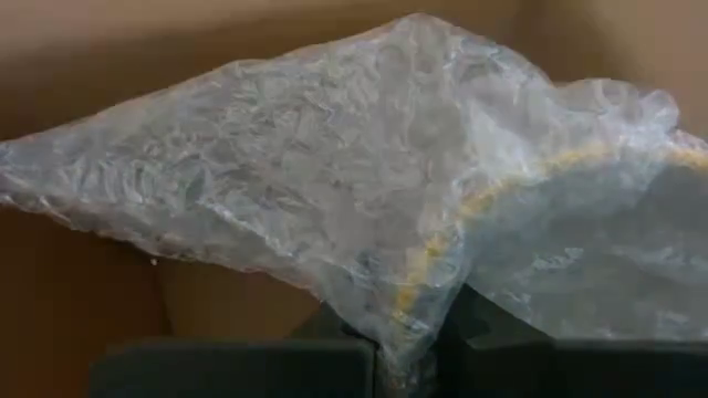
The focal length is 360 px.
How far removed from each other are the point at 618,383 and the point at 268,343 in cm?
3.5

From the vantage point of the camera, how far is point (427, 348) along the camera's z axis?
0.071 metres

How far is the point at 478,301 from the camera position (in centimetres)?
7.0

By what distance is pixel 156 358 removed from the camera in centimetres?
3.4

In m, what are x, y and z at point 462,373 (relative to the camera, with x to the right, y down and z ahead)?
(0.017, 0.027, 0.056)

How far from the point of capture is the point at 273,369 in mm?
35

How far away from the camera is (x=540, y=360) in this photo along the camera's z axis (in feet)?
0.120

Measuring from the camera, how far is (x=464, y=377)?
0.056 metres

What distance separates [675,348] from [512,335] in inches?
1.00

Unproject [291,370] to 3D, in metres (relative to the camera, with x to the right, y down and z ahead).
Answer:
(-0.006, 0.017, 0.035)

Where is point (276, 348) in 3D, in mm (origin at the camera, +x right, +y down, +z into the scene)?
(-7, 14, 34)

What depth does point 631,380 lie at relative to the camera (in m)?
0.035

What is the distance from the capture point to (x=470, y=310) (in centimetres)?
6.7

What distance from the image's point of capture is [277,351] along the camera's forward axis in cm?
3.4

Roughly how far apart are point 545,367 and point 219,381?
0.107 feet
